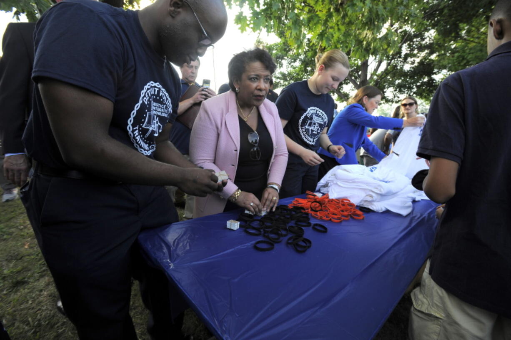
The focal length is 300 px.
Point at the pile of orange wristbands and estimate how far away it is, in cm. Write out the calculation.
Pixel: (328, 208)
Endpoints: (293, 201), (363, 214)
Size in pixels = √((363 - 293)² + (214 - 201)²) = 71 px
Actual size ≈ 37.3 cm
Distance from the camera = focal length · actual size / size in pixels = 300 · 37.3 / 71 = 157.6 cm
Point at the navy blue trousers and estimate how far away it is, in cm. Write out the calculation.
Pixel: (101, 251)
Endpoints: (63, 178), (155, 339)
Size in pixels = √((155 - 63)² + (339 - 178)²) = 185 px
Actual size ≈ 60.0 cm
Distance from the camera = focal length · actual size / size in pixels = 300 · 60.0 / 185 = 97.3 cm
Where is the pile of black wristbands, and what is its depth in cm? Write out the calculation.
Pixel: (281, 228)
Endpoints: (240, 226), (327, 231)
Size in pixels = √((327 - 240)² + (231 - 226)²) = 87 px
Actual size ≈ 37.3 cm
Distance from the camera = focal length · actual size / size in pixels = 300 · 37.3 / 87 = 128.6 cm
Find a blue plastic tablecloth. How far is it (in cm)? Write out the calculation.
Pixel: (294, 278)
Endpoints: (155, 264), (418, 268)
Size in pixels = √((418 - 155)² + (268 - 264)²) = 263 px
Actual size ≈ 86.4 cm
Distance from the camera = focal length · actual size / size in pixels = 300 · 86.4 / 263 = 98.6 cm
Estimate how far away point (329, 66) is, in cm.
188.6
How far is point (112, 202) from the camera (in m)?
0.97
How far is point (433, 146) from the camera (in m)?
0.90
